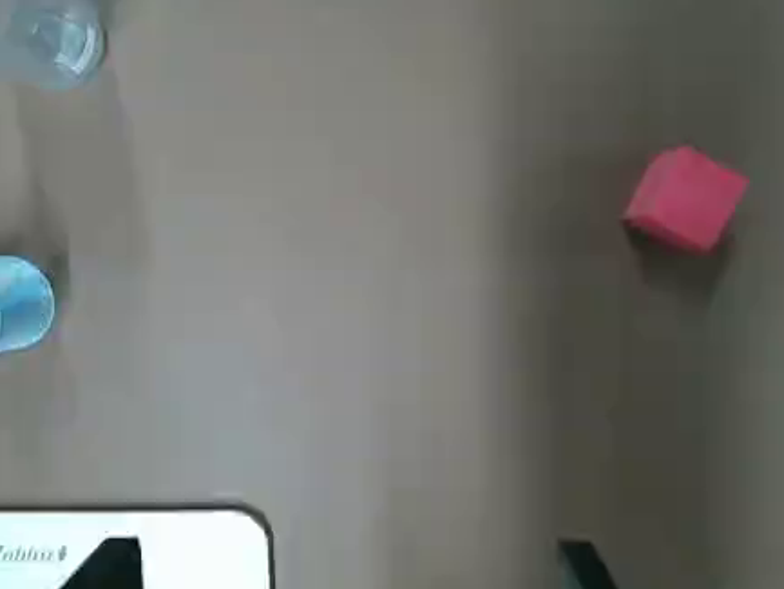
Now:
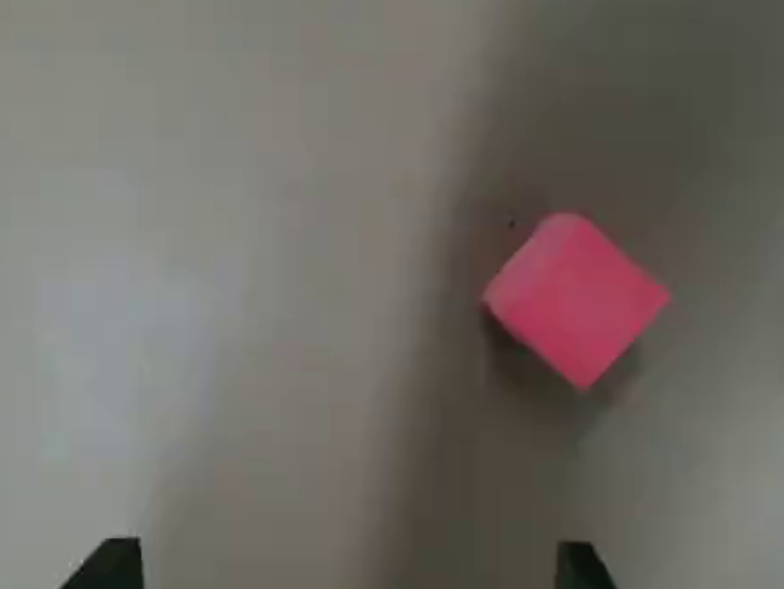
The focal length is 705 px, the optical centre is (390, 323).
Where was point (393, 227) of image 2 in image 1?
[558, 188]
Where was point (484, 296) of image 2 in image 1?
[624, 215]
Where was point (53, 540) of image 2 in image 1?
[375, 452]
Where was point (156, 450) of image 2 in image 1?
[434, 372]
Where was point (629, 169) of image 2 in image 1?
[696, 117]
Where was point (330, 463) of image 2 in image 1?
[549, 353]
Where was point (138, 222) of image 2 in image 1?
[398, 223]
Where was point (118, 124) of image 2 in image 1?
[376, 165]
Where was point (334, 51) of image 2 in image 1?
[499, 90]
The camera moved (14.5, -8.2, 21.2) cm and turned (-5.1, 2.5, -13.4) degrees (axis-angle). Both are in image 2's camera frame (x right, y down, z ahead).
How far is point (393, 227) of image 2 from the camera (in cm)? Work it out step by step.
Match in image 1: (558, 188)
Lens distortion: small
Corrected for the turn = (558, 188) rotated by (5.1, -2.5, 13.4) degrees = (563, 164)
Shift in x = 563 - 393 = 170 px
Pixels from centre = 563 - 390 = 173 px
Depth = (focal length * move right - pixels from centre * move ahead) / shift = (705 * 14.5 - 173 * 21.2) / 170 = (10222.5 - 3667.6) / 170 = 6554.9 / 170 = 38.6 cm
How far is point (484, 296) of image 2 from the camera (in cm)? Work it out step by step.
Match in image 1: (624, 215)
Lens distortion: small
Corrected for the turn = (624, 215) rotated by (5.1, -2.5, 13.4) degrees = (619, 206)
Shift in x = 619 - 484 = 135 px
Pixels from centre = 619 - 390 = 229 px
Depth = (focal length * move right - pixels from centre * move ahead) / shift = (705 * 14.5 - 229 * 21.2) / 135 = (10222.5 - 4854.8) / 135 = 5367.7 / 135 = 39.8 cm
